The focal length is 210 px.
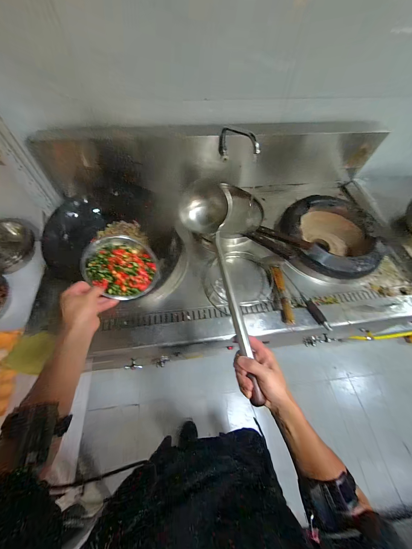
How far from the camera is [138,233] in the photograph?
80.6cm

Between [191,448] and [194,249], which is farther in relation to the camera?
[194,249]

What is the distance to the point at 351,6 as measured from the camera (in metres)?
1.119

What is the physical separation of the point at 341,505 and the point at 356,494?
34 millimetres

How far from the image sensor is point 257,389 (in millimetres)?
357

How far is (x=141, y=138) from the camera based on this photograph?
106.8 centimetres

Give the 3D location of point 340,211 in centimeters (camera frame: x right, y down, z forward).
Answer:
(57.8, -27.2, 90.8)

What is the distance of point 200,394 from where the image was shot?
46.75 inches

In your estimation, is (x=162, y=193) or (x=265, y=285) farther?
(x=162, y=193)

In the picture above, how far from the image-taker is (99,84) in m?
0.859

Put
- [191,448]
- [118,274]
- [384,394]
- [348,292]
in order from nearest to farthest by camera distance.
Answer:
[118,274] < [191,448] < [348,292] < [384,394]

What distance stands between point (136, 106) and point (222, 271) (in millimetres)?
1011

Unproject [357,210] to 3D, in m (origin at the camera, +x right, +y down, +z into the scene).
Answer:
(0.612, -0.260, 0.856)

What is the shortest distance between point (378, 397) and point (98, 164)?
188.2 cm

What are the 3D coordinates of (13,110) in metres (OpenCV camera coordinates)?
(-0.648, -0.554, 0.713)

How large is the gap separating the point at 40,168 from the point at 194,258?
706 millimetres

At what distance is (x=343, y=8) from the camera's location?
3.753 feet

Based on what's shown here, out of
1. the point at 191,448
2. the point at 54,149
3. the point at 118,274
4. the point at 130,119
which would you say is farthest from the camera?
the point at 130,119

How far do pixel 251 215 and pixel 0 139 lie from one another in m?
0.880

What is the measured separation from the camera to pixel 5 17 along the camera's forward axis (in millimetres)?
588

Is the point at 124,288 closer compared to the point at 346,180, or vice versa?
the point at 124,288

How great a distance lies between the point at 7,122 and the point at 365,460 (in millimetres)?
2047

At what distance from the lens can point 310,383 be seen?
121.6 centimetres
